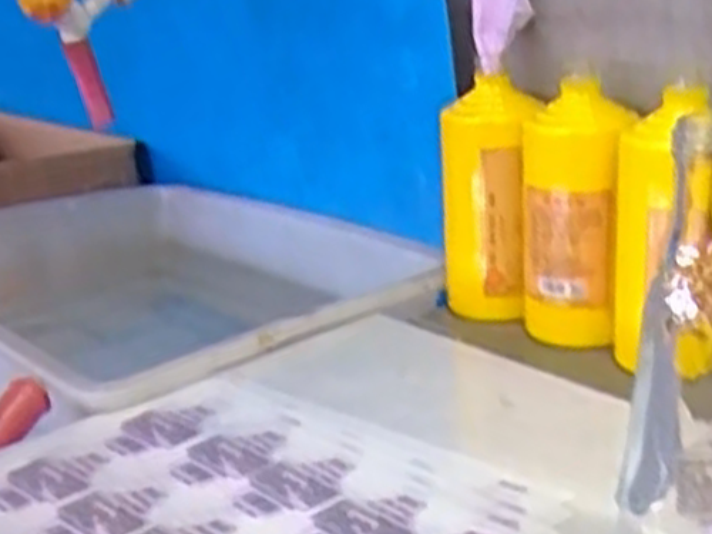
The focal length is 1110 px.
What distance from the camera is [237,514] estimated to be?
23.12 inches

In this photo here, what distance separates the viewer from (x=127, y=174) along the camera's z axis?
55.40 inches

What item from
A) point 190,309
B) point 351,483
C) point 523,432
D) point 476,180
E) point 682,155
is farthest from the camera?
point 190,309

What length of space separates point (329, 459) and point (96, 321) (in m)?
0.55

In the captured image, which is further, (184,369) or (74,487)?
(184,369)

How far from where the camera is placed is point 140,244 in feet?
3.87

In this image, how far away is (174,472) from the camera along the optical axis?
0.63m

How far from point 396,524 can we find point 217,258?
2.154 feet

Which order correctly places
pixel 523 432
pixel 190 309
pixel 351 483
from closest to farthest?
pixel 351 483, pixel 523 432, pixel 190 309

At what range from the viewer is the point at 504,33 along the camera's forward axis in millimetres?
912

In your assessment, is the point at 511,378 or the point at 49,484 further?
the point at 511,378

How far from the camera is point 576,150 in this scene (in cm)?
80.6

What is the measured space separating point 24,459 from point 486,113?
1.435 feet

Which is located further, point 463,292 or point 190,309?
point 190,309

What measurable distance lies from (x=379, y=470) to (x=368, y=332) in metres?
0.23

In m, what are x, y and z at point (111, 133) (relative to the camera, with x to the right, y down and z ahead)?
(-0.295, -0.162, 1.328)

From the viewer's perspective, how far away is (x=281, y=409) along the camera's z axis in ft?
2.33

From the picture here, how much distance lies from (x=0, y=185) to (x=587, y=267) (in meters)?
0.66

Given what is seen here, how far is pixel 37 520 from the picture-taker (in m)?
0.59

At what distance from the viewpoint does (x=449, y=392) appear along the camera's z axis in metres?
0.74

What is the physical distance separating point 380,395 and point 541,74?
307 mm

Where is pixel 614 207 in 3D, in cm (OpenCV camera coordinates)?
(18.0, -4.2, 79.4)

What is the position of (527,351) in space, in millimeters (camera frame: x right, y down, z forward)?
(131, 65, 864)
